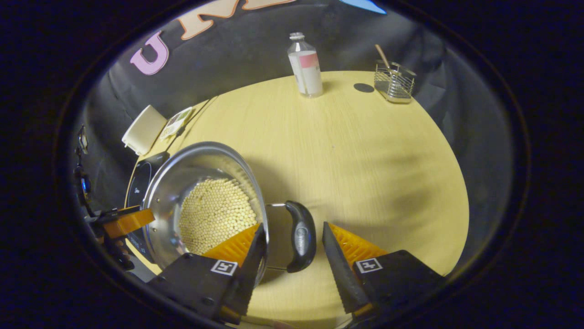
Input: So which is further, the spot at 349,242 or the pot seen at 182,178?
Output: The pot seen at 182,178.
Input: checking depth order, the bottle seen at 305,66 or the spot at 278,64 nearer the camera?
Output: The bottle seen at 305,66.
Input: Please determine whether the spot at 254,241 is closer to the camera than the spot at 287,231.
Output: Yes.
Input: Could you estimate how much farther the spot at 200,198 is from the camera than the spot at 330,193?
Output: 3.1 centimeters.
